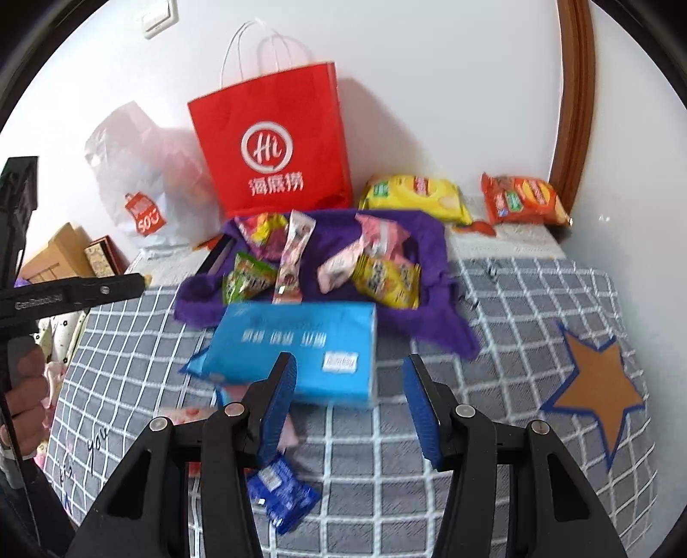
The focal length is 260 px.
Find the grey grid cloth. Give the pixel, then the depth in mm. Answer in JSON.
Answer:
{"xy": [515, 344], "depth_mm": 246}

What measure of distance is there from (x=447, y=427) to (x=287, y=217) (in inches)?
15.71

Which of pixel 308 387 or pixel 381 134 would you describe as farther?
pixel 381 134

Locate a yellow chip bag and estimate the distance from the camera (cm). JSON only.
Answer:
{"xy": [412, 198], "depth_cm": 41.1}

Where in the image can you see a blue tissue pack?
(296, 348)

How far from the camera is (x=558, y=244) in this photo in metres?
0.480

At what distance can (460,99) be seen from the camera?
352 mm

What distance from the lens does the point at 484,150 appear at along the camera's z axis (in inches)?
16.43

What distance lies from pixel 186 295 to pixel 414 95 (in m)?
0.485

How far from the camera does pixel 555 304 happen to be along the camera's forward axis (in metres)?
0.272

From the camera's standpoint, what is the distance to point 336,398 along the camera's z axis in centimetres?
19.6

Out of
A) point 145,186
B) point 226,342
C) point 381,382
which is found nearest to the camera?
point 226,342

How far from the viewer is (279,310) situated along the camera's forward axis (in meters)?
0.241

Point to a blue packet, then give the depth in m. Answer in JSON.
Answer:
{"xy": [284, 494], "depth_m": 0.160}

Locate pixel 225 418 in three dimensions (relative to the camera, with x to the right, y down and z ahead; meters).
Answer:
(-0.037, 0.038, 0.066)

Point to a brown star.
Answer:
(601, 391)

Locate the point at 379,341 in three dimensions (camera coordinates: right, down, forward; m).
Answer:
(0.032, 0.051, 0.275)

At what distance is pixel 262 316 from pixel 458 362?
0.650 feet

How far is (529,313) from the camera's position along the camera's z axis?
0.270 meters

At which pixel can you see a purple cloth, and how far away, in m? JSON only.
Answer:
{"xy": [430, 241], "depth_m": 0.343}

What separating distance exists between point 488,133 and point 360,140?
251mm

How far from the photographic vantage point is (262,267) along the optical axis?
1.045 ft

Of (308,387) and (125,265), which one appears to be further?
(125,265)
